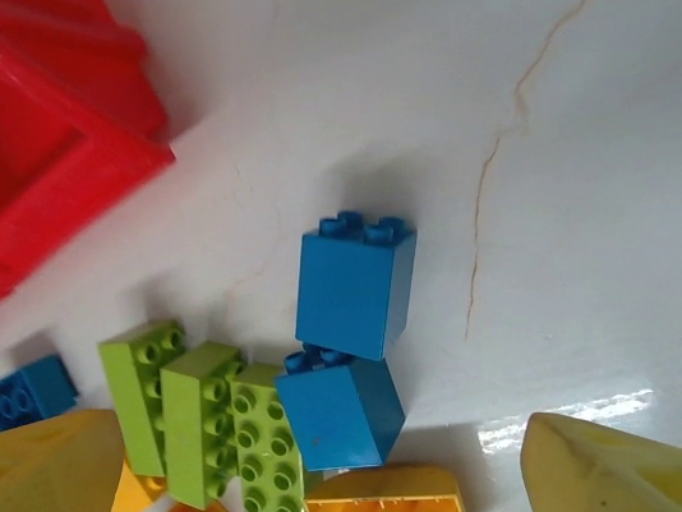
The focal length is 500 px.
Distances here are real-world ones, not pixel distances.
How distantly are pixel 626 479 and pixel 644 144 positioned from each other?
119mm

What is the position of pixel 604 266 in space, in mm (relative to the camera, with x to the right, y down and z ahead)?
(85, 3, 165)

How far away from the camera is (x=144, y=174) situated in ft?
0.61

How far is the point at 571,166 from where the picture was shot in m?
0.16

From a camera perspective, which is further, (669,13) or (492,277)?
(492,277)

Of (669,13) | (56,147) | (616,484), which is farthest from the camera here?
(56,147)

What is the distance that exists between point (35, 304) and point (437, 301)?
22.5 centimetres

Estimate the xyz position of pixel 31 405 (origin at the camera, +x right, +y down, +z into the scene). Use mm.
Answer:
(-165, 80, 257)

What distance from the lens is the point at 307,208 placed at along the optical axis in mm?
199

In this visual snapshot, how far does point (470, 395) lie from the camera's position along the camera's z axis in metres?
0.19

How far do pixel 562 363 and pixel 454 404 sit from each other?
0.04 meters

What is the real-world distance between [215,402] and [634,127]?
0.18m

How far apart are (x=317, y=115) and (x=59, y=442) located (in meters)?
0.14

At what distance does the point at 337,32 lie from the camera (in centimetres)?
17.9

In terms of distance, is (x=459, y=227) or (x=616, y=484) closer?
(x=616, y=484)

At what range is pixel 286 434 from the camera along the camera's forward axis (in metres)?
0.20

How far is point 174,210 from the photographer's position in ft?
0.73

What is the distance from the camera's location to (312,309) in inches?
6.71

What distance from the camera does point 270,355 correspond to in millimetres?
220

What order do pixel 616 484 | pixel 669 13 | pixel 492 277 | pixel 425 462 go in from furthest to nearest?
pixel 425 462 → pixel 492 277 → pixel 669 13 → pixel 616 484

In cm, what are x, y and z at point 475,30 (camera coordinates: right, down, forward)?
(4.3, -7.3, 16.4)

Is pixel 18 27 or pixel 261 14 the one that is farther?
pixel 261 14

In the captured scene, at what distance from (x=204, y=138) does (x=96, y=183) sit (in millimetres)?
47
